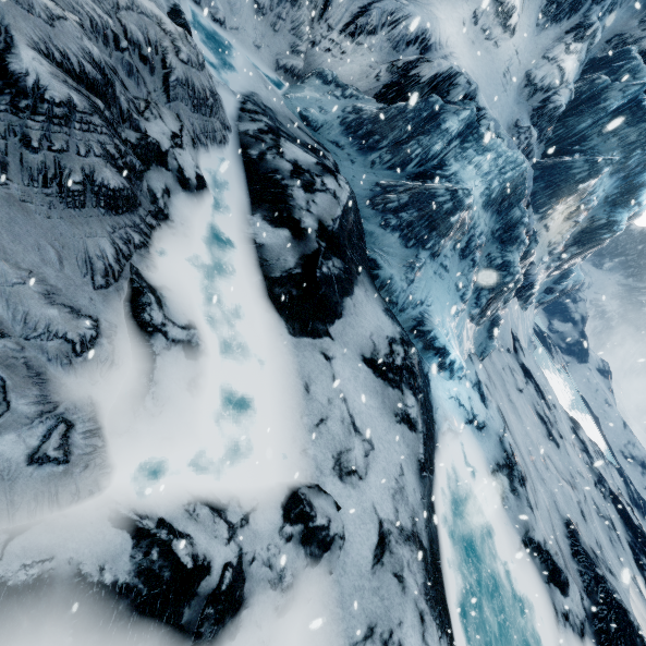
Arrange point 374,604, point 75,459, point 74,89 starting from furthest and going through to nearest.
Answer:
point 374,604 → point 74,89 → point 75,459

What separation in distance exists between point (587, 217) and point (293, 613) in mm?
31794

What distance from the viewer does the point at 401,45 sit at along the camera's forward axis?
47.7 ft

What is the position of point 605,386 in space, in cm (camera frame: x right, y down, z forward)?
(4178, 928, 5304)

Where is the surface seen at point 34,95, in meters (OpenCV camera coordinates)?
(-3.05, -2.41, 3.55)

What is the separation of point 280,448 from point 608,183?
31133 mm

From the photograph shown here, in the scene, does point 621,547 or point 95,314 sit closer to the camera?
point 95,314

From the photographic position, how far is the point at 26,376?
3248 millimetres

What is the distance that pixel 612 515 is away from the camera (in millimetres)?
20796

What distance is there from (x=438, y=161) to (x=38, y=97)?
12400 mm

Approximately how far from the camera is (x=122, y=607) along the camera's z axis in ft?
10.4

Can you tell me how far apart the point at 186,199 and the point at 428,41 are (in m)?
15.6

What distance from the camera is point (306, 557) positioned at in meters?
4.82

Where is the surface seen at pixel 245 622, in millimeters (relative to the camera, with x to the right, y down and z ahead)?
(-866, 3325, 3951)

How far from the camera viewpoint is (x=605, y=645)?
1164 centimetres

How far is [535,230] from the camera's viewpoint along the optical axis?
16.1 metres

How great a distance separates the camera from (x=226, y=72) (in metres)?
9.88

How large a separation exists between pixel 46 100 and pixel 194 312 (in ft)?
9.74

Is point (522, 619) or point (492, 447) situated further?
point (492, 447)

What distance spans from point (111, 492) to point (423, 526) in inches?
220

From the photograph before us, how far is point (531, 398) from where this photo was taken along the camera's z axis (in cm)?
1915

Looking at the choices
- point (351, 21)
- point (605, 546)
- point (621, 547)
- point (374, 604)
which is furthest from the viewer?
point (621, 547)

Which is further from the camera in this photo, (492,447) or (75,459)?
(492,447)
